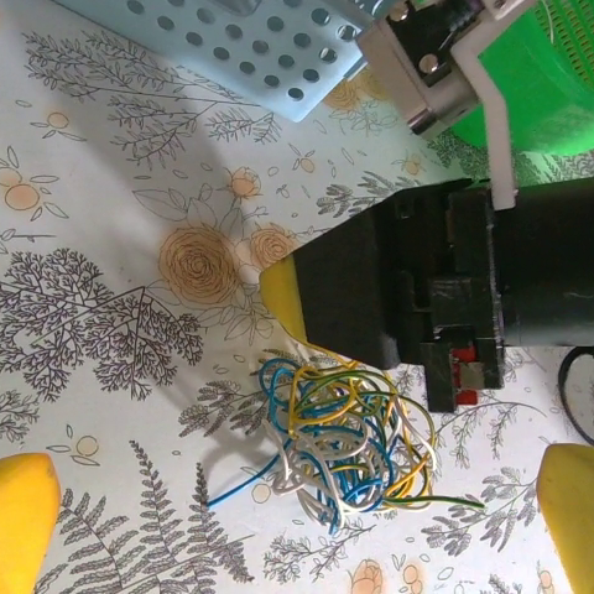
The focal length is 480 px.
Is the green basket seen at (564, 67) positioned to the left or right of the gripper in this frame?
[A] right
[B] left
[A] right
Can you tell me how I should move the hand, sideways, vertically and forward or back, to get to the pale blue perforated basket seen at (279, 52)?
[A] 7 millimeters to the left, 77 millimeters up and 197 millimeters forward
[B] 7 millimeters to the left, 77 millimeters down and 197 millimeters forward
[A] 7 millimeters to the left, 77 millimeters up and 197 millimeters forward
For alignment with the green basket seen at (564, 67), how much vertical motion in the tool frame does the gripper need?
[A] 71 millimeters down
[B] 71 millimeters up
[B] 71 millimeters up
How far ahead along the tool axis is the green basket seen at (564, 67) from the TCP?
[A] 233 millimeters
[B] 127 millimeters
[A] 233 millimeters
